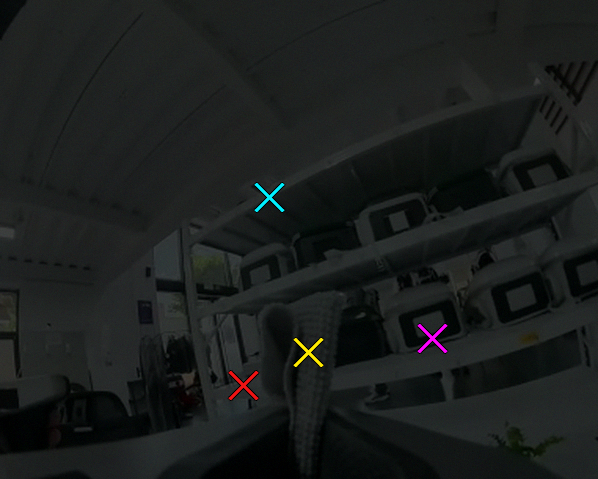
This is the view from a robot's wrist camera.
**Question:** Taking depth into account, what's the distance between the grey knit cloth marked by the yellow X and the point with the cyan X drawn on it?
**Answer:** ~1.054 metres.

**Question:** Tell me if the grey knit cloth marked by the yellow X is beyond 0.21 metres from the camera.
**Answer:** No.

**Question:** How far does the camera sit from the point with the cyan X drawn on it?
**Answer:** ~1.103 metres.

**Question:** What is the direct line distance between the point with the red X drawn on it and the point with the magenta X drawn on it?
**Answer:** ~0.850 metres.

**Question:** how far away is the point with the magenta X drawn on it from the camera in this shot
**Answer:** ~0.796 metres.

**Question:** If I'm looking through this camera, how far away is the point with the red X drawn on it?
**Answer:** ~0.928 metres.

